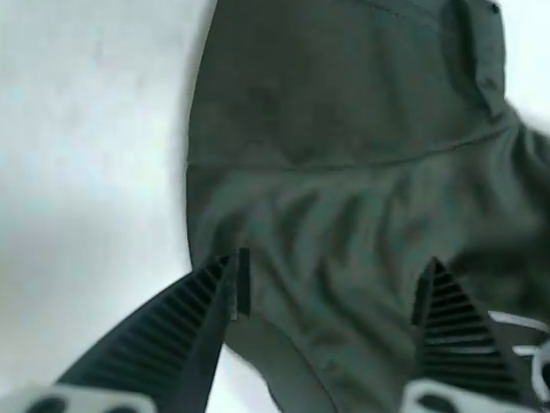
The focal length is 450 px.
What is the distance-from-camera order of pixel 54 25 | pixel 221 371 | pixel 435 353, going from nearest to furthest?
pixel 435 353, pixel 54 25, pixel 221 371

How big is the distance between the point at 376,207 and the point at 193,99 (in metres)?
0.089

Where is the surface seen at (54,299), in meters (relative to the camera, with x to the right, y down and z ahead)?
(-0.100, 0.042, 0.206)

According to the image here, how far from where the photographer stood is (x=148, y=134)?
7.43 inches

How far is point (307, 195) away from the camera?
19.5 cm

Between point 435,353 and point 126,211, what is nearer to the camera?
point 435,353

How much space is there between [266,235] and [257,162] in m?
0.032

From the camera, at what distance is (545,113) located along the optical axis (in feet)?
0.624

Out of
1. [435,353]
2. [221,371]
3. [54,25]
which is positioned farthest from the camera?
[221,371]

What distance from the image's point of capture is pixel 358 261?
0.201m

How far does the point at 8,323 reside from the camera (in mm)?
209

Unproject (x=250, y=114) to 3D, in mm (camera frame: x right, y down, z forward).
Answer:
(-10, -38, 187)

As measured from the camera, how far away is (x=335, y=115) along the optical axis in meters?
0.186

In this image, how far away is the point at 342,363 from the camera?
203 mm

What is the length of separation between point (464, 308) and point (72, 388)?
81mm

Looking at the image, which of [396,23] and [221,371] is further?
[221,371]

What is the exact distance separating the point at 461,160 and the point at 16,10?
187 millimetres

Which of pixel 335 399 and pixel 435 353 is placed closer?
pixel 435 353

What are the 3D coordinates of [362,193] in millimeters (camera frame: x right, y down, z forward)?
(37, -5, 193)

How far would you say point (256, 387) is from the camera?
0.220 metres

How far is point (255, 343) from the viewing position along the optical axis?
0.661 ft

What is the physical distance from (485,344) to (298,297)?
11.6cm
